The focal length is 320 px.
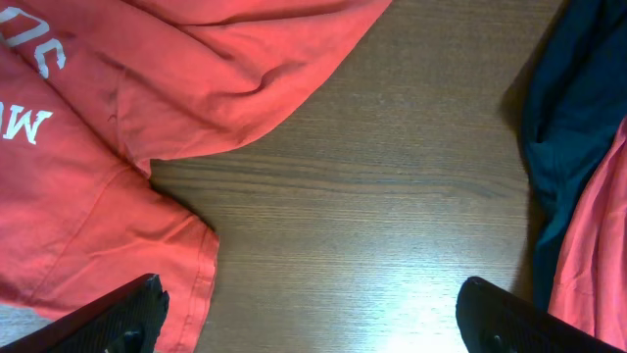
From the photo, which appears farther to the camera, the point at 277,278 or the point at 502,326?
the point at 277,278

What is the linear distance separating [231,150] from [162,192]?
0.253 ft

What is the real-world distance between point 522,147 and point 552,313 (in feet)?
0.531

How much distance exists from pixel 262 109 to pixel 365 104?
0.099 meters

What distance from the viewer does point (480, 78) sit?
1.021ft

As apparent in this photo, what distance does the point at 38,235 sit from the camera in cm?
29.5

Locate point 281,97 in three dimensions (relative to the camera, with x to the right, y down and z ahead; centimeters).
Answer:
(-2.7, -7.4, 30.0)

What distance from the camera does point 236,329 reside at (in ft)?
1.035

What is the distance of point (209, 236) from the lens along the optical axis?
302 millimetres

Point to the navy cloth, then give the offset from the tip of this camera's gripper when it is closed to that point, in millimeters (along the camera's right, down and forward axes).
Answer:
(568, 127), offset (234, -78, 190)

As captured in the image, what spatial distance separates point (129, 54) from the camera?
28.8cm

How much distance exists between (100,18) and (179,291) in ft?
0.863

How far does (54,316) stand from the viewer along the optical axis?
299 millimetres

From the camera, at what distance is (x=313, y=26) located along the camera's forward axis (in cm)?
29.5

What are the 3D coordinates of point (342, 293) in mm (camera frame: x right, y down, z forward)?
(32, 119, 320)

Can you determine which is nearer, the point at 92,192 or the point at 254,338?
the point at 92,192

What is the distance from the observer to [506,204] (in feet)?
1.061

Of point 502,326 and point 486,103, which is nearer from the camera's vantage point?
point 502,326
